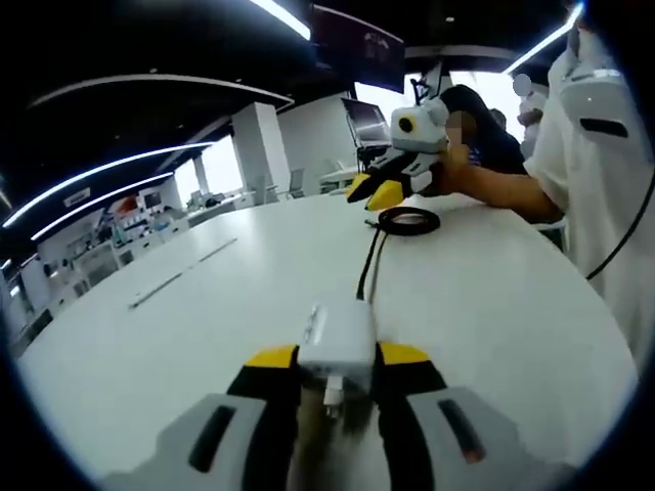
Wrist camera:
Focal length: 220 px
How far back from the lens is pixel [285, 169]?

168.8 in

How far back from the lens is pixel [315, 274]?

9.3 in

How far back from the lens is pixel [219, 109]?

128.9 in

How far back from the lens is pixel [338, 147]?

174.8 in

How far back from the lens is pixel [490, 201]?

11.9 in

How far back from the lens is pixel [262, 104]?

140.2 in

